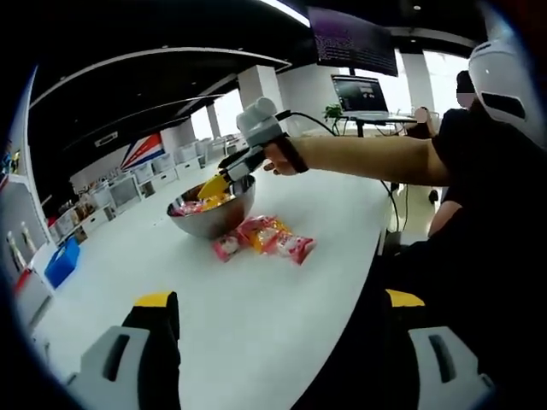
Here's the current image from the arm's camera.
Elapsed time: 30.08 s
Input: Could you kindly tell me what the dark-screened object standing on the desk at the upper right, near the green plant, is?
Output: It is a laptop.
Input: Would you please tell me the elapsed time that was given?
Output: The elapsed time given is 30.08 s.
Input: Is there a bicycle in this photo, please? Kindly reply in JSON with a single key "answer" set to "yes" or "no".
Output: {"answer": "no"}
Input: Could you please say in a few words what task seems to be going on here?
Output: Moving packaged items with a gripper
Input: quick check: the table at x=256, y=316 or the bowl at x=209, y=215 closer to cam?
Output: table
